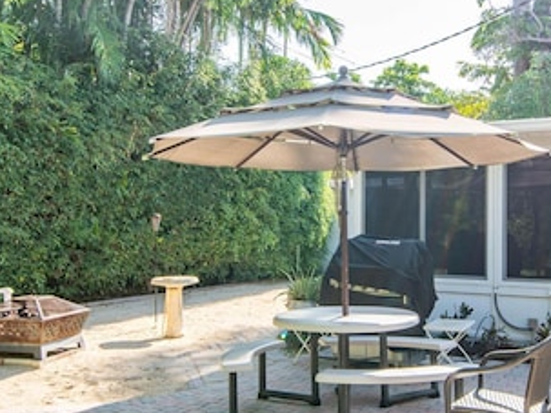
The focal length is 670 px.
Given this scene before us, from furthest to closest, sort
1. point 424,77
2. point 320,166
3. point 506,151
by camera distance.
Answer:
1. point 424,77
2. point 320,166
3. point 506,151

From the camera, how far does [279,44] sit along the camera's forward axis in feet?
57.2

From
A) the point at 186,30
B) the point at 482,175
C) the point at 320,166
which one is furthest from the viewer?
the point at 186,30

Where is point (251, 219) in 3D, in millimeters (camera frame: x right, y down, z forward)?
(-461, 268, 13767)

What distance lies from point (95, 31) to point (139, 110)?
1.37 m

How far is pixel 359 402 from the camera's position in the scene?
17.4 feet

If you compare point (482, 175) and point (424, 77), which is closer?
point (482, 175)

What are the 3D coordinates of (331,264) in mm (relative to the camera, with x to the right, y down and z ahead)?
(584, 597, 6778)

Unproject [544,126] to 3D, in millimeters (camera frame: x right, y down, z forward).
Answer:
(3025, -899, 7300)

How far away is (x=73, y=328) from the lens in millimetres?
7501

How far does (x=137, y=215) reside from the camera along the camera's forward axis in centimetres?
1150

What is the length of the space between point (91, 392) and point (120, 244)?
5538 millimetres

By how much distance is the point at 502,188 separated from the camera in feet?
25.7

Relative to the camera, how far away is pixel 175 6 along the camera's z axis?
46.0 feet

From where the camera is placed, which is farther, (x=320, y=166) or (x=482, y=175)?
(x=482, y=175)

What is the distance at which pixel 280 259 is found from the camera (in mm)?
15235

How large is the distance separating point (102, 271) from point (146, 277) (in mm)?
1231

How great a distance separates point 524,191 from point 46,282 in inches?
278

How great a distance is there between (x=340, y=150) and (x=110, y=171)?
6.35 m

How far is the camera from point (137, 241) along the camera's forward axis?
11575mm

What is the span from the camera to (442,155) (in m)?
5.67

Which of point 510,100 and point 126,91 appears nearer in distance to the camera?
point 126,91

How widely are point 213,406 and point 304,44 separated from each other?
46.3 ft
